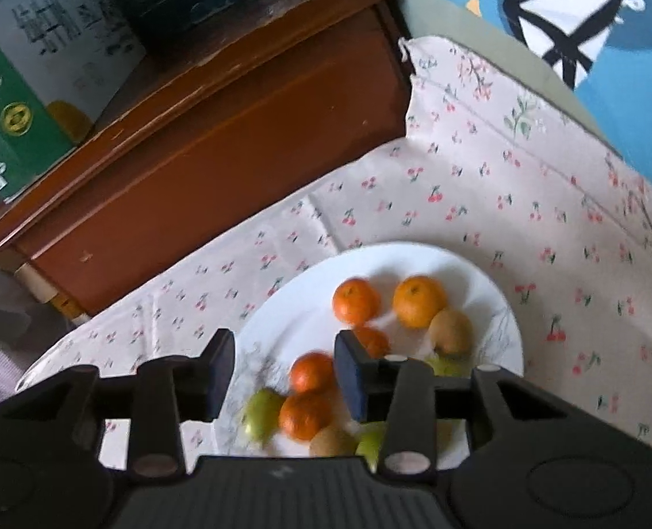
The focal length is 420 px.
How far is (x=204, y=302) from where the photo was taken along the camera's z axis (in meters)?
0.377

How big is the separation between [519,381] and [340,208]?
305 mm

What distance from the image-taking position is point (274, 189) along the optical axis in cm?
41.0

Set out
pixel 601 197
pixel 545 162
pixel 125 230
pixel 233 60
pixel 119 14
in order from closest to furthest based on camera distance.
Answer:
pixel 601 197 → pixel 545 162 → pixel 233 60 → pixel 125 230 → pixel 119 14

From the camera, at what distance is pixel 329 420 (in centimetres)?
23.7

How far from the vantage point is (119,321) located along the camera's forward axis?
413 millimetres

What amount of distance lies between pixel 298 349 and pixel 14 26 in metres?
0.367

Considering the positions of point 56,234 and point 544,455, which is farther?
point 56,234

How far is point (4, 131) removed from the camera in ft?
0.922

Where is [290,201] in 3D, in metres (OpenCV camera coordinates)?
(-0.034, -0.060, 0.408)

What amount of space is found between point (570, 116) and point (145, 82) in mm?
361

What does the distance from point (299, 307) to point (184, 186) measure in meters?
0.166

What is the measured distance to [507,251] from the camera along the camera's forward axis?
10.94 inches

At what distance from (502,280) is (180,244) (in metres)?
0.309

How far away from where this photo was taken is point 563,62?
0.169 m

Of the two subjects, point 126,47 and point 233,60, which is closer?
point 233,60

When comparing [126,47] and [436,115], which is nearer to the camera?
[436,115]

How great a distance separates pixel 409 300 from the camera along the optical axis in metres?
0.252

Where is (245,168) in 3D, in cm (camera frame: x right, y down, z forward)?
(-7.4, -8.9, 38.7)

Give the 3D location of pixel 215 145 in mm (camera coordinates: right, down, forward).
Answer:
(-97, -106, 361)

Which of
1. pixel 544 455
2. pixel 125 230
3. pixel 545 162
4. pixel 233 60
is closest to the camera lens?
pixel 544 455

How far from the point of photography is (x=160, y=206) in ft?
1.266

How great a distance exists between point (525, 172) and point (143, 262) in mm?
369
